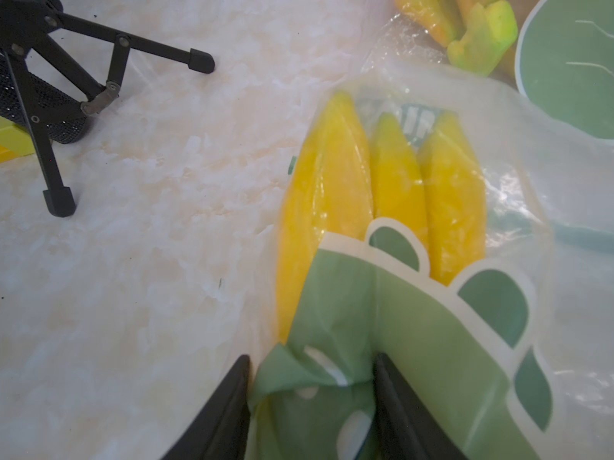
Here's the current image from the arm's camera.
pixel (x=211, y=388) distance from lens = 6.2 inches
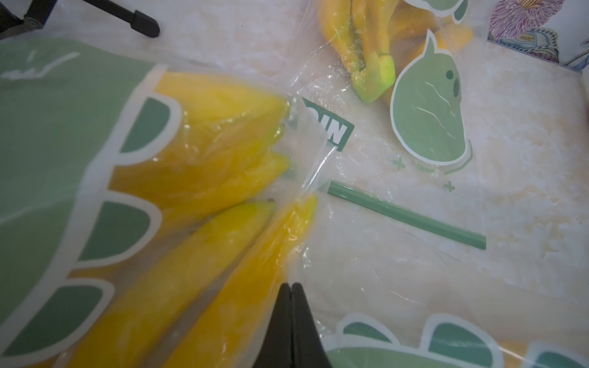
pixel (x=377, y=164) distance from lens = 8.1 inches
